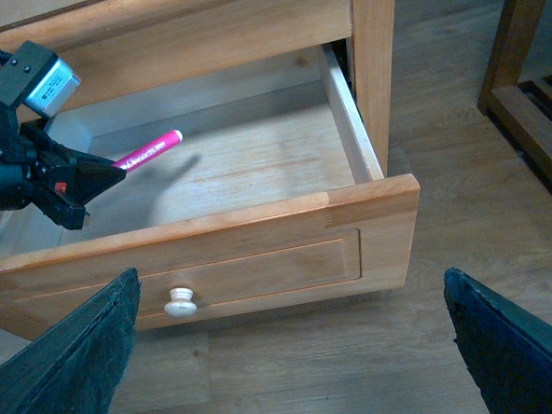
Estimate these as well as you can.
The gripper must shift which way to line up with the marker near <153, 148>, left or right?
Left.

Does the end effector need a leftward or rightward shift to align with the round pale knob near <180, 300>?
Left.

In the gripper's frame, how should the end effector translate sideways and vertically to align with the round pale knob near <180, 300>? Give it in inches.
Left: 2.6 inches and down: 5.7 inches.

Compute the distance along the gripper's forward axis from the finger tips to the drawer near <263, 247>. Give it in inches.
5.0 inches.

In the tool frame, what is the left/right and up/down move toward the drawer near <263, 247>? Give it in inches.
Left: 0.1 inches and down: 3.6 inches.

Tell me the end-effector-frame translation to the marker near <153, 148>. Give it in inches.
Left: 4.8 inches, down: 3.6 inches and forward: 11.9 inches.

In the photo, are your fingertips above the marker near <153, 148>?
No.

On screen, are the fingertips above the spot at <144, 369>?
Yes.

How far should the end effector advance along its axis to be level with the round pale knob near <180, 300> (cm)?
13.2 centimeters.

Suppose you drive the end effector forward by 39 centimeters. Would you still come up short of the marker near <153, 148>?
No.

